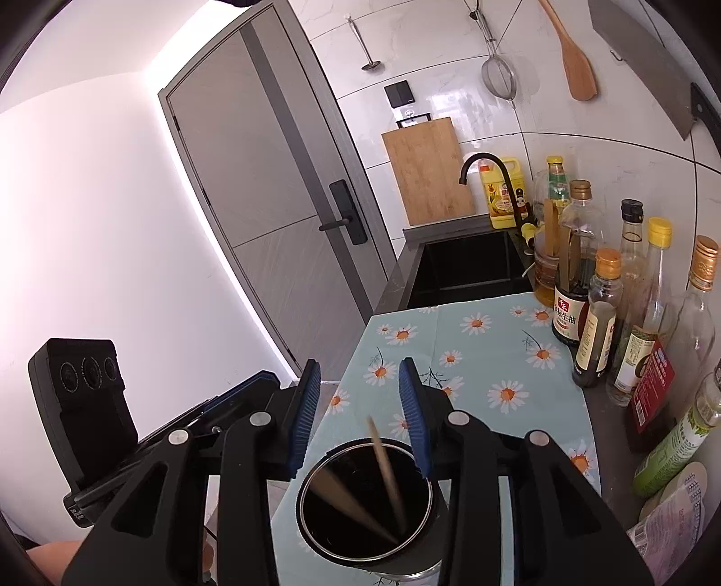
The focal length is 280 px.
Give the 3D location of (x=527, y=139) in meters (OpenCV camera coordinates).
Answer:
(0.552, -0.521, 0.661)

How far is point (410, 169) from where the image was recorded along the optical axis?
889mm

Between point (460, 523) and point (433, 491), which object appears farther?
point (433, 491)

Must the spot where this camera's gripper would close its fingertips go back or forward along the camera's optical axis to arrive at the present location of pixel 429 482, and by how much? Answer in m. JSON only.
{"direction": "forward", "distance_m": 0.023}

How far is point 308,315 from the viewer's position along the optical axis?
1.52 m

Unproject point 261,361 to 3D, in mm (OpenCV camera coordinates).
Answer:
(-617, 398, 1663)

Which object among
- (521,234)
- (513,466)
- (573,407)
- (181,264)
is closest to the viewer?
(513,466)

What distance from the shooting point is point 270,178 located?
3.687 feet

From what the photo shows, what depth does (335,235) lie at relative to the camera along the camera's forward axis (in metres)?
1.19

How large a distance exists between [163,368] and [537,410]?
4.738 feet

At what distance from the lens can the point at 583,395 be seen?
277mm

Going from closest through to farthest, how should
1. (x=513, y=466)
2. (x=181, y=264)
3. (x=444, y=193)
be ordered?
(x=513, y=466), (x=444, y=193), (x=181, y=264)

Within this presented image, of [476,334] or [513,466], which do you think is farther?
[476,334]

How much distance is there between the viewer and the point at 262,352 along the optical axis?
66.33 inches

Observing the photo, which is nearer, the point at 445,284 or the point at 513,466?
the point at 513,466

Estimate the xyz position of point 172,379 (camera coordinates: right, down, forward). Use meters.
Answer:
(-0.927, 0.401, 1.115)

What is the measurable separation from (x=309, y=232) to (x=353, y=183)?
324mm

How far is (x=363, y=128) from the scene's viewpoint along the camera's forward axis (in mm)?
873

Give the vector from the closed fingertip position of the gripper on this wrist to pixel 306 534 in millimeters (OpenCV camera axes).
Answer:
(-38, 131, 12)

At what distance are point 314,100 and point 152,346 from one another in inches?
51.40

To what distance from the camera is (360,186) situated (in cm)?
101.9

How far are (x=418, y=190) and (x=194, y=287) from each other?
1.21 metres

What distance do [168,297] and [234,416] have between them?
1371mm

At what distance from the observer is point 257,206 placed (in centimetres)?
122.6

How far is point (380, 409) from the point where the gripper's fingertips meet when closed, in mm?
329

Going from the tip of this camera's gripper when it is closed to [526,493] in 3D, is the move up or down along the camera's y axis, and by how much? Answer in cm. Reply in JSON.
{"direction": "down", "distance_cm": 1.7}

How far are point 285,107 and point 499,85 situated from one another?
0.82 m
